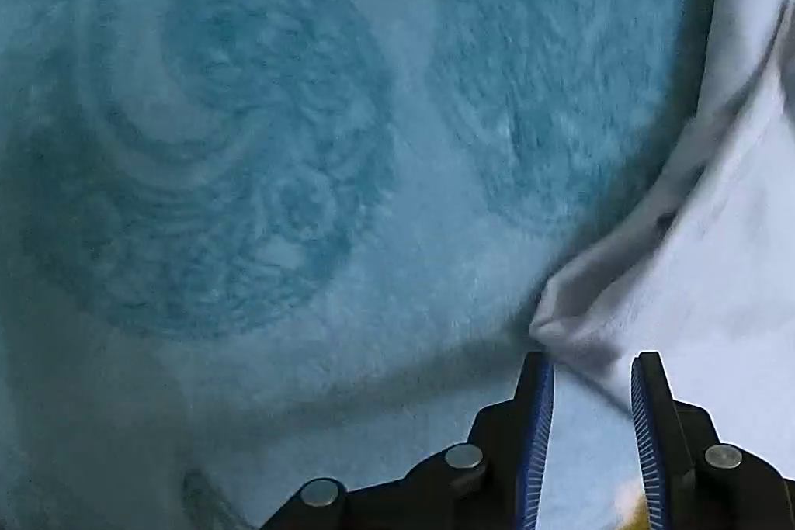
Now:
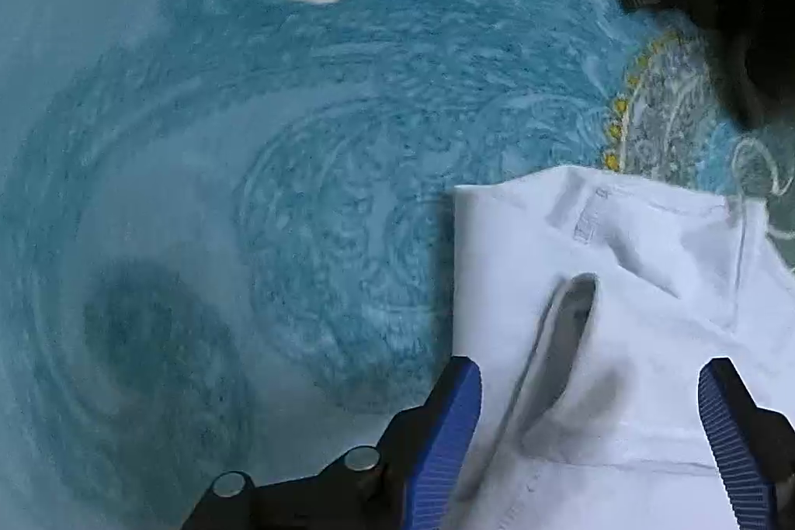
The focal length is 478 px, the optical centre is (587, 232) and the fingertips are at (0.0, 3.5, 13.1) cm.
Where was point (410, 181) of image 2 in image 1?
[626, 12]
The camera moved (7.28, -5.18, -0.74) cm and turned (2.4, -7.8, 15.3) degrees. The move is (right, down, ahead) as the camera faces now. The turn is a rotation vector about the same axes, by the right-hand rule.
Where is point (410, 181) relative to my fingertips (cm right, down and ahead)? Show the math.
In image 1: (626, 12)
Lens distortion: large, but it has little effect on this depth
Corrected for the turn = (626, 12) rotated by (-2.4, 7.8, -15.3) degrees = (633, 22)
Disparity in x = 633 - 410 = 223 px
Pixels from centre = 633 - 587 = 46 px
Depth = (focal length × move right - pixels from centre × move ahead) / disparity = (478 × 7.28 - 46 × (-0.74)) / 223 = (3479.84 - (-34.04)) / 223 = 3513.88 / 223 = 15.8 cm
Right of the camera ≈ -6.1 cm
Down from the camera ≈ -1.7 cm
From the fingertips = (right, down, depth) - fingertips = (-6.1, -1.7, 15.8) - (0.0, 3.5, 13.1) = (-6.1, -5.2, 2.7) cm
Between the fingers? no
